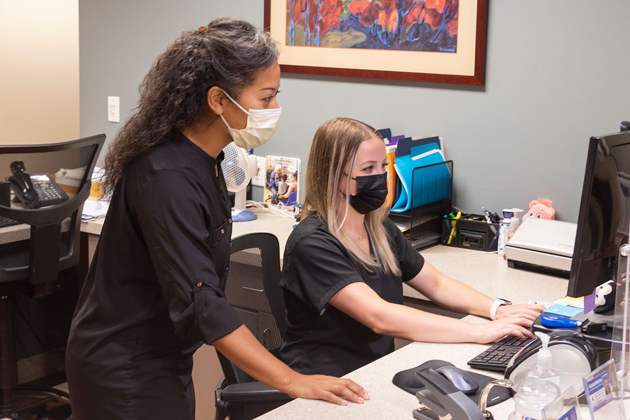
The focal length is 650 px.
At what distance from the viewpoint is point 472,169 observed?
2.51m

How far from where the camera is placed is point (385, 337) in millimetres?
1683

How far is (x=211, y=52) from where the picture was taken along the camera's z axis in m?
1.26

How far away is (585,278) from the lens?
4.48 ft

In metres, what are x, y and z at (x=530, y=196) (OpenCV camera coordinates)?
(0.79, -0.05, 2.39)

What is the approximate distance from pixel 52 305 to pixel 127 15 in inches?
60.2

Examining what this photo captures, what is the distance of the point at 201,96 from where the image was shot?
1.27 m

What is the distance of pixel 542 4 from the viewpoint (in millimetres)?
2268

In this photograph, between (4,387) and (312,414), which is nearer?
(312,414)

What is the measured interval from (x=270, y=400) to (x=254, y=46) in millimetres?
764

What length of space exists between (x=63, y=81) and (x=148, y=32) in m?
1.97

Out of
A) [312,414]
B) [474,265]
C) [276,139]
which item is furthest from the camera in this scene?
[276,139]

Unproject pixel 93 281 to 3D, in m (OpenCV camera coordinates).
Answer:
(-0.45, 0.15, 1.32)

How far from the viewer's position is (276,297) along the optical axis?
176 centimetres

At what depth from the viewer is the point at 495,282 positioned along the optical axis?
6.66ft

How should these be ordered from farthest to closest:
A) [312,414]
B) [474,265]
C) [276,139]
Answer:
[276,139] → [474,265] → [312,414]

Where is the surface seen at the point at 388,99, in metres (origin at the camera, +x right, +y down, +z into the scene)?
(0.30, -0.45, 2.66)

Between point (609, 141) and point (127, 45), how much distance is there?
8.88ft

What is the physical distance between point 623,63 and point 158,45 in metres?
2.17

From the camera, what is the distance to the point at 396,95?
8.64 ft

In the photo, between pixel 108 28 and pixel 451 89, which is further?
pixel 108 28

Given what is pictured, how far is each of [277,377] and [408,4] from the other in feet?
5.66

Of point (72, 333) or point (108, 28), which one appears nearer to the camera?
point (72, 333)
